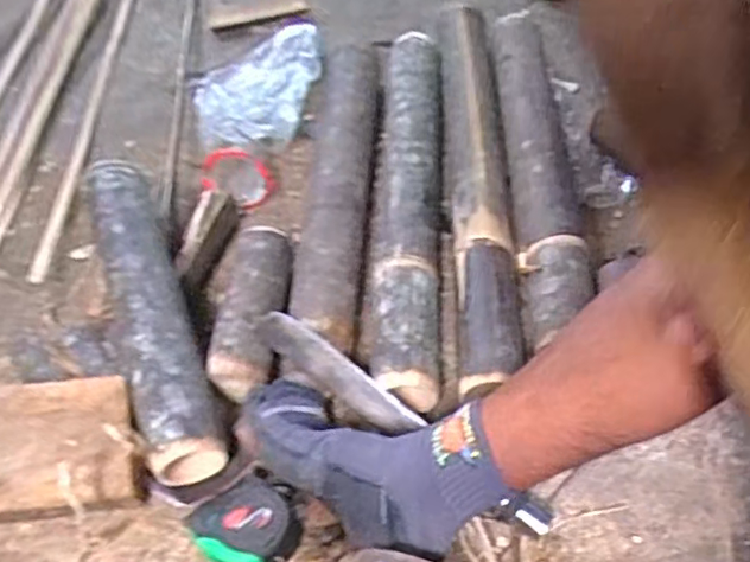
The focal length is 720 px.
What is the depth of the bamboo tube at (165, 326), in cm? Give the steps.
Edges: (110, 159), (199, 483)
Physical span ≈ 31.9 cm
Apparent span = √((199 − 110)² + (483 − 159)²) = 336 px
Depth = focal length × physical span ÷ apparent span = 720 × 31.9 ÷ 336 = 68.4 cm
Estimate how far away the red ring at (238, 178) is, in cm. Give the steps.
Edges: (204, 158), (273, 193)
Physical span ≈ 9.0 cm
Apparent span = √((273 − 204)² + (193 − 158)²) = 77 px
Depth = focal length × physical span ÷ apparent span = 720 × 9.0 ÷ 77 = 84.2 cm
